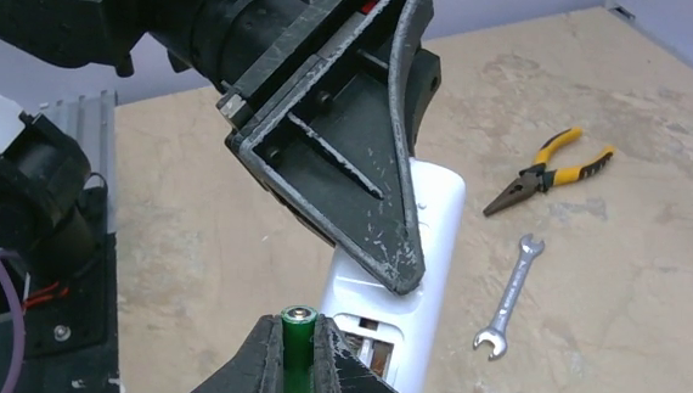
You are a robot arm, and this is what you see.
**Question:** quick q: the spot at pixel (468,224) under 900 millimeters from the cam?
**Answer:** yes

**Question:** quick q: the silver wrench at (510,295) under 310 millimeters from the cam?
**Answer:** no

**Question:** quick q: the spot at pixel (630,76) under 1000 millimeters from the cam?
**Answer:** yes

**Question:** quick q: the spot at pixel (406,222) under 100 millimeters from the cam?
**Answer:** no

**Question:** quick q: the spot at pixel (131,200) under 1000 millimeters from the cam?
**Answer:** yes

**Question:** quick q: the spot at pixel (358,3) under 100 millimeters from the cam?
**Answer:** no

